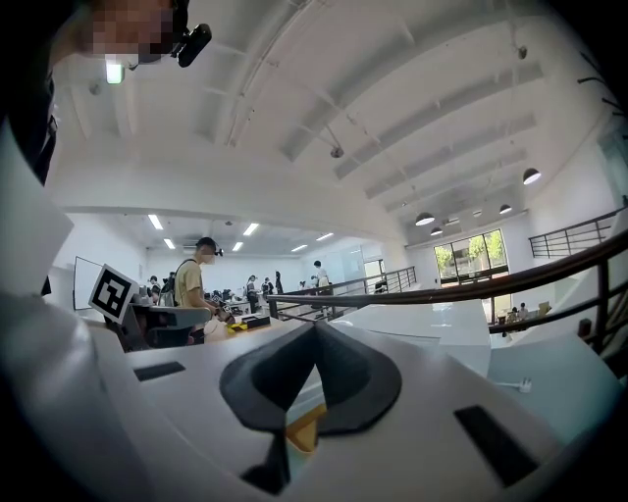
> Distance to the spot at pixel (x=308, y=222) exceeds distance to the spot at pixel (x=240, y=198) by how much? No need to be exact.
About 78cm further away.
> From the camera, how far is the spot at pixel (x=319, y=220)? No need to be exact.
It's 306cm away.
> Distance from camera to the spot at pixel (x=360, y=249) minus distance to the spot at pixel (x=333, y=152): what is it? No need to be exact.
Roughly 337cm farther from the camera.
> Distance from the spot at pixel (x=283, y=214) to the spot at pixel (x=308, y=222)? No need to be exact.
roughly 55cm
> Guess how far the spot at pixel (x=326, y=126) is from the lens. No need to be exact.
Close to 208cm.
